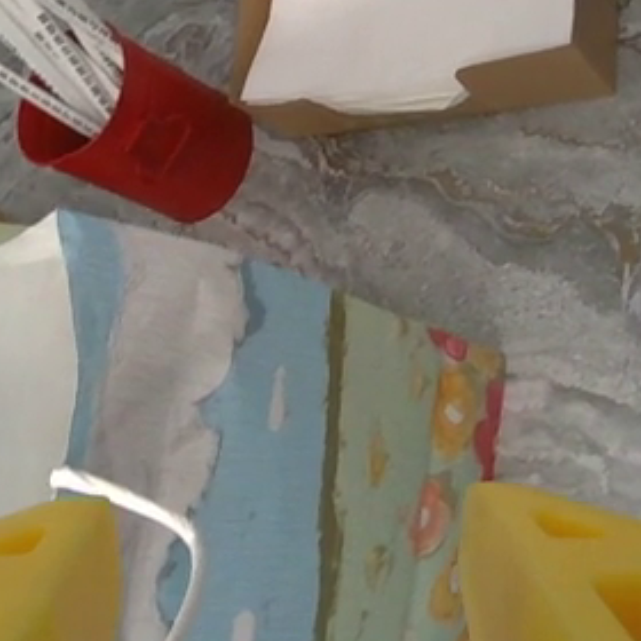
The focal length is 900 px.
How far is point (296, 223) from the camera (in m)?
0.54
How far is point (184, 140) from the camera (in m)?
0.54
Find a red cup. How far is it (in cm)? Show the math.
Position in the image: (175, 145)
Edge pixels: (111, 191), (164, 60)
Span in the image = sqrt((164 - 111)**2 + (191 - 60)**2) = 141 px
Physical span ~ 8.8 cm
Distance from the camera = focal length * physical span / span in the image = 900 * 8.8 / 141 = 56.2 cm
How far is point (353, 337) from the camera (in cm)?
32.9
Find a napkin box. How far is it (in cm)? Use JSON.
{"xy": [566, 74], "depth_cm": 42.2}
